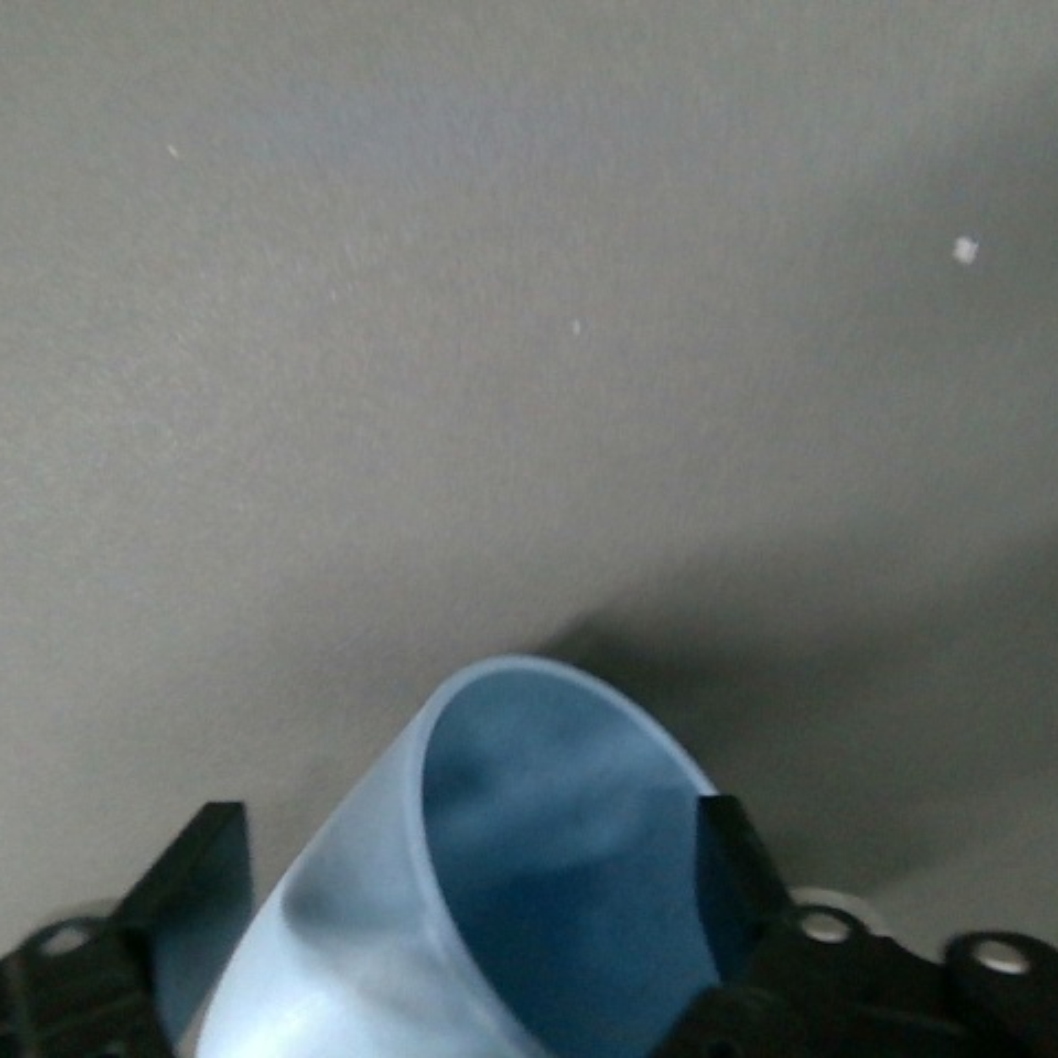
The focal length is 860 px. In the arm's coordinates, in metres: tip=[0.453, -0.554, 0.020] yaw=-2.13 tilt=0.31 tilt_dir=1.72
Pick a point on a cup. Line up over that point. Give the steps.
Cup: at (479, 884)
Spot straight below the gripper: (491, 826)
Offset right in the picture ~ -0.002 m
Offset up in the picture ~ -0.013 m
Picture right, in the arm's axes = (cos(yaw), sin(yaw)) = (cos(-2.13), sin(-2.13)) = (-0.531, -0.848)
Picture up, in the arm's axes = (-sin(yaw), cos(yaw)) = (0.848, -0.531)
Move = offset right * picture right + offset up * picture up = -0.002 * (-0.531, -0.848) + (-0.013) * (0.848, -0.531) = (-0.010, 0.009) m
New position = tip + move = (0.453, -0.554) + (-0.010, 0.009) = (0.443, -0.545) m
Distance to move = sqrt((-0.010)**2 + 0.009**2) = 0.013 m
Already lined up (within 0.02 m)? 0.013 < 0.02, so yes
